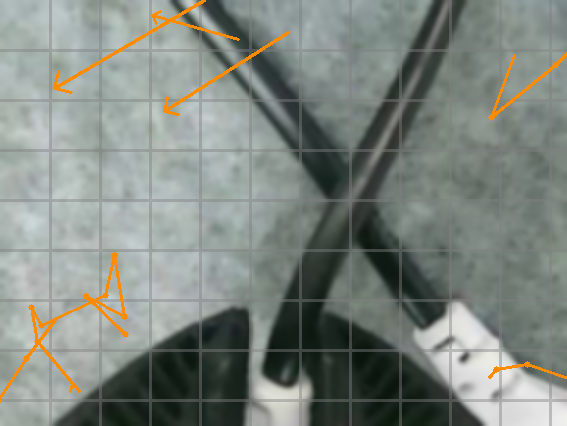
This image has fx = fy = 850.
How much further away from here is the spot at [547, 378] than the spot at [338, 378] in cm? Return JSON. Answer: {"value_cm": 2.5}
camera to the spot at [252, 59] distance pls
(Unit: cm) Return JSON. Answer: {"value_cm": 12.7}
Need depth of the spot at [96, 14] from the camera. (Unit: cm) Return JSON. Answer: {"value_cm": 12.8}
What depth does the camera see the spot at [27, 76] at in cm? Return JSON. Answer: {"value_cm": 13.1}
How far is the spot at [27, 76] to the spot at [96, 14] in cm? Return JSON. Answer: {"value_cm": 1.5}
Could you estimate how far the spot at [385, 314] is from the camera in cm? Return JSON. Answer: {"value_cm": 13.9}
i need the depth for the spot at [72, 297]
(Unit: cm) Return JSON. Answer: {"value_cm": 14.0}
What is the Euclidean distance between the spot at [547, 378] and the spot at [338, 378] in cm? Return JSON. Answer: {"value_cm": 4.4}
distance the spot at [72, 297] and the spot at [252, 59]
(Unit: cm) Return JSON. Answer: {"value_cm": 4.9}
